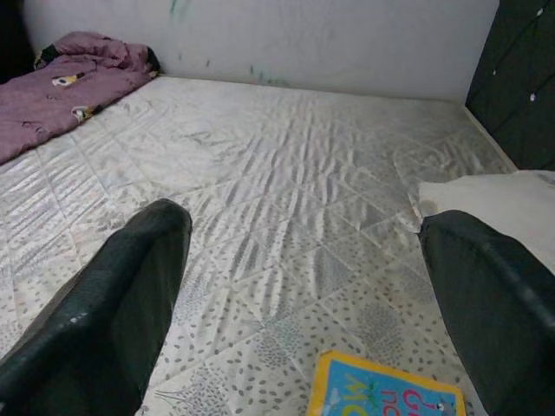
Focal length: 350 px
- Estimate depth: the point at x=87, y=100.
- Roughly 119.0 cm from the viewpoint.
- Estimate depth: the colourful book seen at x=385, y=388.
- Roughly 46.3 cm from the viewpoint.
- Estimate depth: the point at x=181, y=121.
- Roughly 113.7 cm from the viewpoint.
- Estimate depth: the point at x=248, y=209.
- Roughly 76.8 cm from the viewpoint.
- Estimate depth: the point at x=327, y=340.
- Roughly 52.1 cm from the viewpoint.
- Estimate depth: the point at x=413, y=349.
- Roughly 51.6 cm from the viewpoint.
